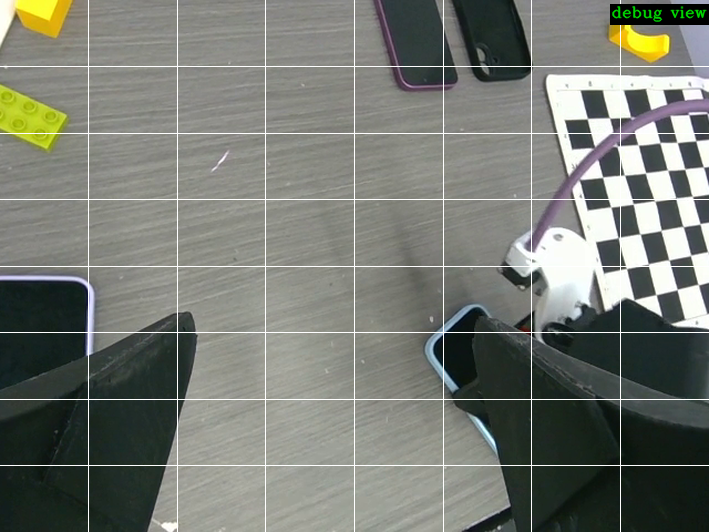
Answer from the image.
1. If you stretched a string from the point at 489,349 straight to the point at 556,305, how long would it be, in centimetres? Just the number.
21.9
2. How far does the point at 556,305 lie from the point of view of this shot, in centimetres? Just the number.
33.0
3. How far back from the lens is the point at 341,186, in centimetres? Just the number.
44.9
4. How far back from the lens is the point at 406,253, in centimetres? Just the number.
46.1
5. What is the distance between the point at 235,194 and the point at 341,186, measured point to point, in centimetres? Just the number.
9.9
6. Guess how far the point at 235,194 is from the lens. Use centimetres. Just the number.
41.1
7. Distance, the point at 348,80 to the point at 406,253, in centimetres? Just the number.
18.0
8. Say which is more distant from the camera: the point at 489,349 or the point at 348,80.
point at 348,80
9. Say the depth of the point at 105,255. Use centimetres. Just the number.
36.5
